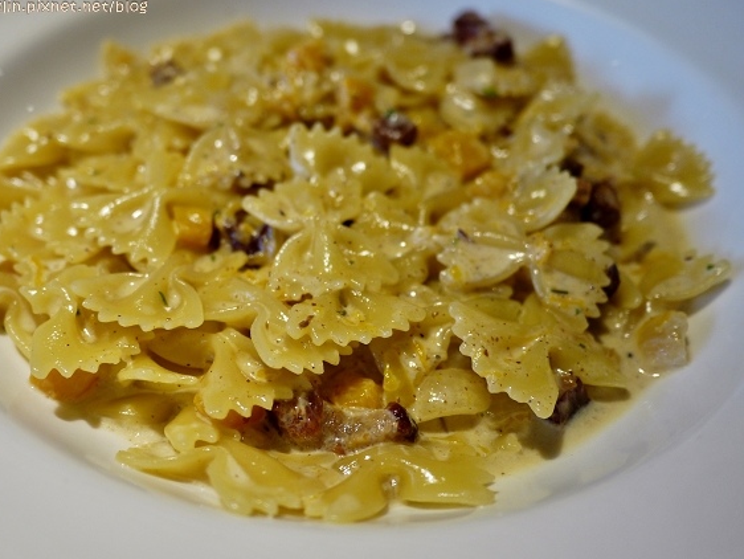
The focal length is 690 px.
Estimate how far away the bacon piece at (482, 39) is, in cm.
22.8
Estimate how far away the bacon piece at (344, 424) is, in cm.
14.1
